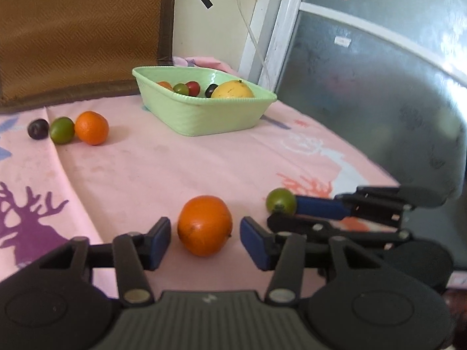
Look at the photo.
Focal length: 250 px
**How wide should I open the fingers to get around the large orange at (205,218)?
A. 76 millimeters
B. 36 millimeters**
B

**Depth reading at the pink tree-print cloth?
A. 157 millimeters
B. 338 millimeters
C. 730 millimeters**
A

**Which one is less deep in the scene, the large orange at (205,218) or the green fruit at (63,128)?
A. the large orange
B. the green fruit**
A

